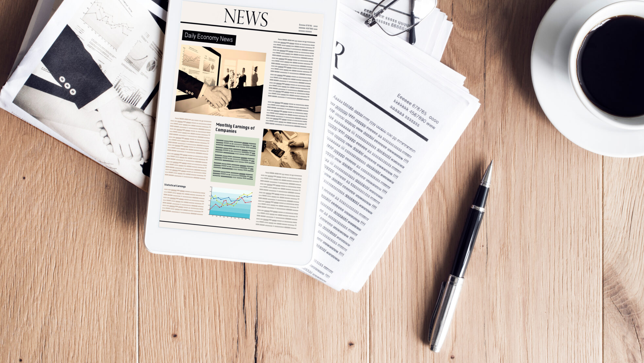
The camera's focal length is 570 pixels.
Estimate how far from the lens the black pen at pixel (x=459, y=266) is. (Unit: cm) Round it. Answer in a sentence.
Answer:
The camera is separated from the black pen at pixel (x=459, y=266) by 43 cm.
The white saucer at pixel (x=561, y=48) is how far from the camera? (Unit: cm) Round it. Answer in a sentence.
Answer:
Relative to the camera, the white saucer at pixel (x=561, y=48) sits at a depth of 41 cm.
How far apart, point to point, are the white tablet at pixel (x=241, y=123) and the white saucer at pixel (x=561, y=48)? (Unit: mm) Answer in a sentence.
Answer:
A straight line from the white tablet at pixel (x=241, y=123) to the white saucer at pixel (x=561, y=48) would be 238 mm long.
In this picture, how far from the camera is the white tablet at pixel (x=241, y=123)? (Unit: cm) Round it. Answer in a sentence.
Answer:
Relative to the camera, the white tablet at pixel (x=241, y=123) sits at a depth of 42 cm.
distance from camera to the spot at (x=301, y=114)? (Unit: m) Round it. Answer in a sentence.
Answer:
From the viewpoint of this photo, the spot at (x=301, y=114) is 0.42 m away.
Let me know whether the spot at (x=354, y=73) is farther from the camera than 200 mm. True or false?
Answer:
True
